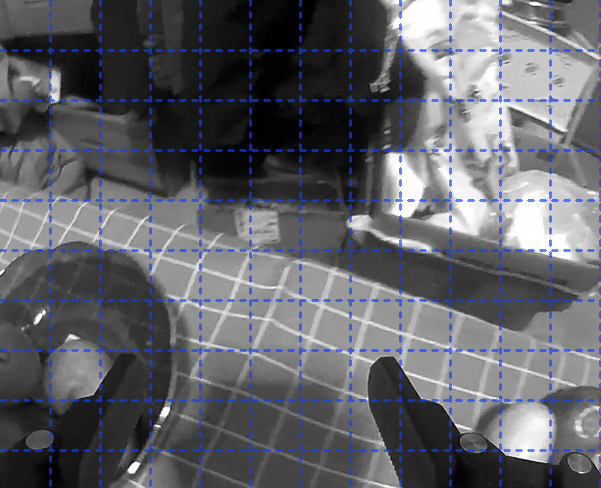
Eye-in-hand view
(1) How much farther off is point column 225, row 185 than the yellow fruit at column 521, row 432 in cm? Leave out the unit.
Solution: 56.5
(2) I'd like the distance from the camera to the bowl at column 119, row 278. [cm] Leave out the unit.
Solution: 31.4
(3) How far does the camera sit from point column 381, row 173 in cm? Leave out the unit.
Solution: 49.3
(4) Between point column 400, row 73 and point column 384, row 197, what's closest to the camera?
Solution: point column 384, row 197
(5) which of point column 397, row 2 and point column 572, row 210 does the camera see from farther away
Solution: point column 572, row 210
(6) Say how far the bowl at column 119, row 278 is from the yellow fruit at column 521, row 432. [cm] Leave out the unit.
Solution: 34.9
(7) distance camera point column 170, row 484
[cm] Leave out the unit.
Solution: 23.0
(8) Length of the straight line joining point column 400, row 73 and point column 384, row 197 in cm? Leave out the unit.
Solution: 22.9
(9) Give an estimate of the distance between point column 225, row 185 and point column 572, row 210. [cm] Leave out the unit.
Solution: 63.9
